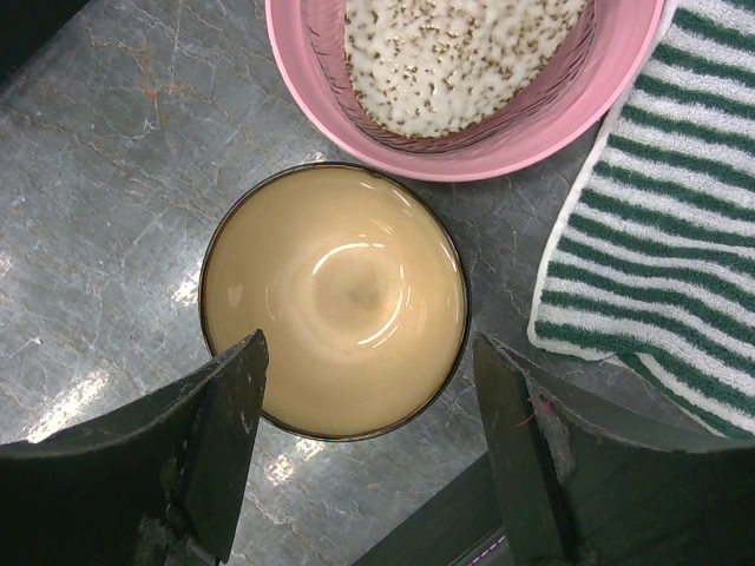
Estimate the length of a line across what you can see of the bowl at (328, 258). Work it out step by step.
True size ≈ 12.9 cm
Edge pixels: (247, 192), (426, 407)
Size in pixels = √((426 - 247)² + (407 - 192)²) = 280 px
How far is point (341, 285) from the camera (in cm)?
26.8
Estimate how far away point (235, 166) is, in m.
0.283
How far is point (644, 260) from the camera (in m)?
0.238
